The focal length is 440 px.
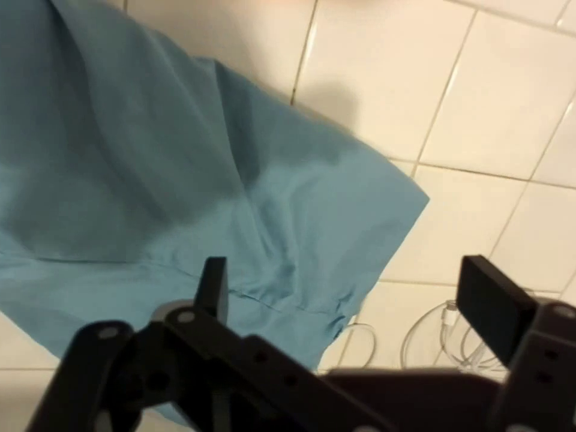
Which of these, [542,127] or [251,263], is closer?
[251,263]

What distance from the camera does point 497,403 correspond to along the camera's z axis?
0.08 meters

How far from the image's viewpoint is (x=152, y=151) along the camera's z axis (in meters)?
0.28

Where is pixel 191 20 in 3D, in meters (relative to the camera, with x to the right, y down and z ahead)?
(-0.059, -0.119, 0.265)

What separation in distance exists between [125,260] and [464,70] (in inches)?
11.04

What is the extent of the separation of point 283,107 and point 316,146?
0.124 ft

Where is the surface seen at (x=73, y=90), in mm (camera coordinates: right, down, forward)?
(-128, -75, 257)

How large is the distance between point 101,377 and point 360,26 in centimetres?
27.2

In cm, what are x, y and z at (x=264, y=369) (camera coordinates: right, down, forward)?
(-0.5, 3.1, 8.8)

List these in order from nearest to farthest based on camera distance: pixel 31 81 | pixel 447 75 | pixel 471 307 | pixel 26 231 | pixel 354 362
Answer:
pixel 471 307
pixel 31 81
pixel 26 231
pixel 447 75
pixel 354 362

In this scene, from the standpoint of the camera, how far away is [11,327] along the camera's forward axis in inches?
13.14

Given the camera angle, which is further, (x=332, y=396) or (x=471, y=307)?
(x=471, y=307)

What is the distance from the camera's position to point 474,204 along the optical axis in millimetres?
392

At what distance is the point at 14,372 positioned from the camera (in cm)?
35.6

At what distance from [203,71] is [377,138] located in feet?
0.46

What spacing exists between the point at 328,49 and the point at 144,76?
121 millimetres

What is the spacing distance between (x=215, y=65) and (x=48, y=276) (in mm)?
183

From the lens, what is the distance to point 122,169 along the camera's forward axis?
0.917 feet

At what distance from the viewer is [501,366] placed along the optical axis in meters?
0.52

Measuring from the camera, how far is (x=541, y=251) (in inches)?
17.40

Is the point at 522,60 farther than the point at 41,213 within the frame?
Yes

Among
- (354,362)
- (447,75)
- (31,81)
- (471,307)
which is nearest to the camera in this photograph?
(471,307)

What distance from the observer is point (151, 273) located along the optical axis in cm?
32.1
